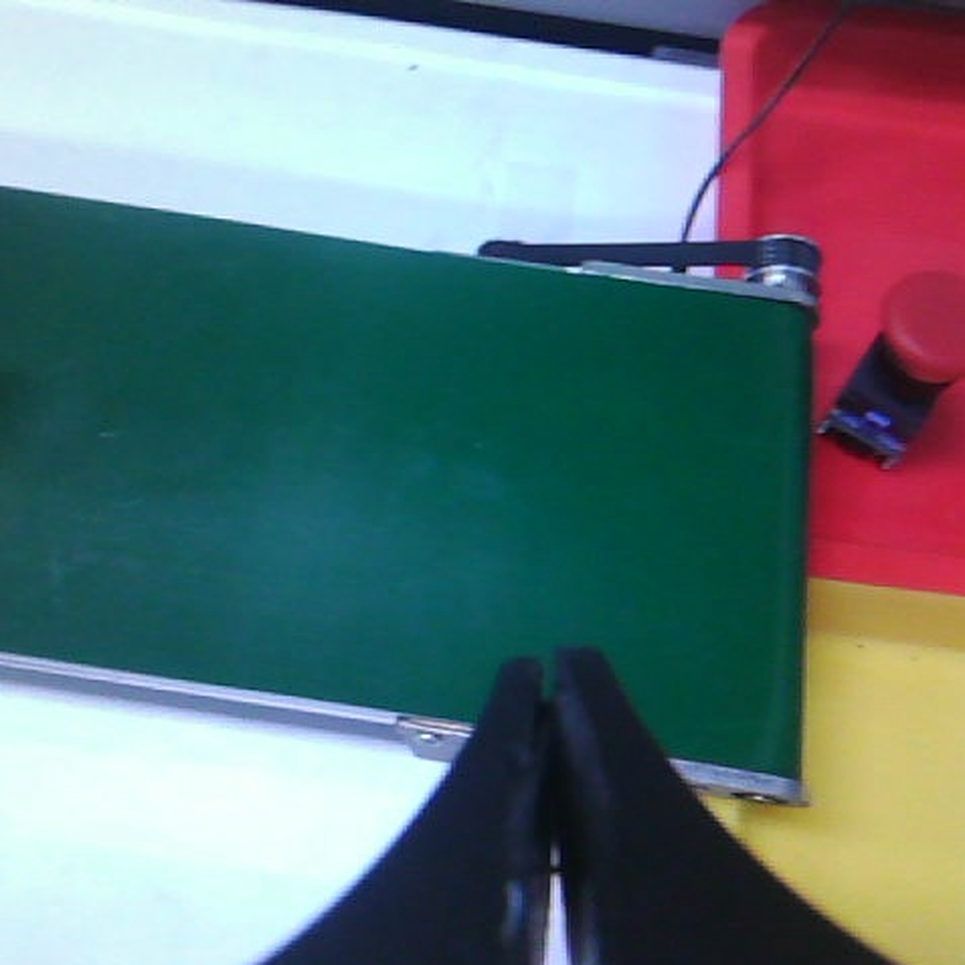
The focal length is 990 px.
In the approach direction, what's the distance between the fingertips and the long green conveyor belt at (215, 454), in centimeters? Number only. 17.8
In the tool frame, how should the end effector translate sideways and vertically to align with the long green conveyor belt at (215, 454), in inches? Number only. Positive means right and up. [-4.0, -1.2]
